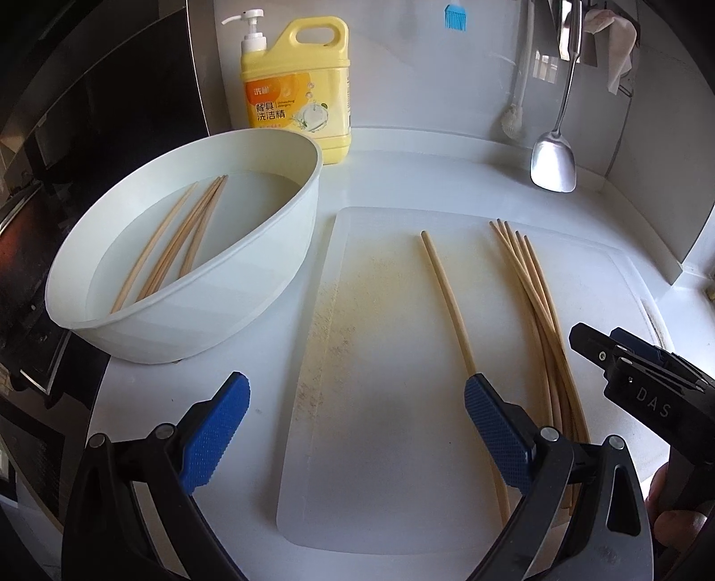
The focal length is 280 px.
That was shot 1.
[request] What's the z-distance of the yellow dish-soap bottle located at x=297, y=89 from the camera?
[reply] Approximately 10.0 inches.
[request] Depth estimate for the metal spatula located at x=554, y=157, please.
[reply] Looks like 11.5 inches.
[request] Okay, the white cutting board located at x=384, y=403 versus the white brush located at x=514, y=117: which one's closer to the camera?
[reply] That's the white cutting board.
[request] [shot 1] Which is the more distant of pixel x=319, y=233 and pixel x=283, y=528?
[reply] Pixel x=319, y=233 is farther.
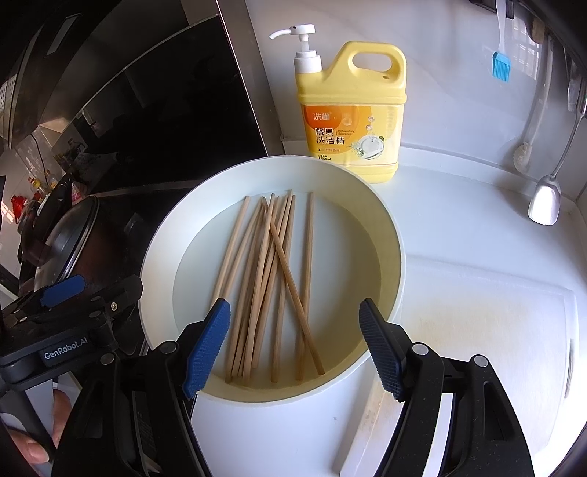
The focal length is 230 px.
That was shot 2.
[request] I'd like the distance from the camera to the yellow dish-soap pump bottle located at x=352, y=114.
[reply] 9.1 inches, roughly.
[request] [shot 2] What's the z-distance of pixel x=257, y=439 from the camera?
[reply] About 7.0 inches from the camera.
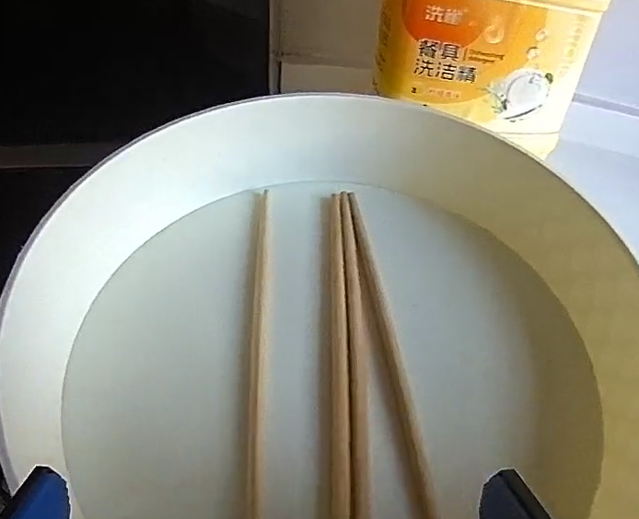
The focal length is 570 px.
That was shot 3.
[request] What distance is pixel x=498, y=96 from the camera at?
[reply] The depth is 13.1 inches.
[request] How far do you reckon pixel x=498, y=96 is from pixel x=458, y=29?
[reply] Just about 2.1 inches.
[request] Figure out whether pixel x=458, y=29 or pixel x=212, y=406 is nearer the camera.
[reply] Pixel x=212, y=406 is nearer.
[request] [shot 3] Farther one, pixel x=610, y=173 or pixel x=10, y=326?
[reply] Pixel x=610, y=173, it's more distant.
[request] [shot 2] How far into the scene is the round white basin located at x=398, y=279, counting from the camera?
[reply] That's 6.8 inches.
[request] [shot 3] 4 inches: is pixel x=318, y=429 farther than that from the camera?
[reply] Yes
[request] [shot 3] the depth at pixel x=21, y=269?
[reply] Pixel x=21, y=269 sits about 8.2 inches away.
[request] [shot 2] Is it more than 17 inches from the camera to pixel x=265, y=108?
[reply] No
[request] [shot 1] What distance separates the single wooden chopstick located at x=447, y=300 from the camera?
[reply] 7.3 inches from the camera.
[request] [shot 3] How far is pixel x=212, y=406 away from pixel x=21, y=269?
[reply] It's about 4.0 inches.
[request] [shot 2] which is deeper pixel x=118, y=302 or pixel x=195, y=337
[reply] The farther one is pixel x=118, y=302.
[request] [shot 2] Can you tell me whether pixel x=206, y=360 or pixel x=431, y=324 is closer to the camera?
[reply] Pixel x=206, y=360 is nearer.
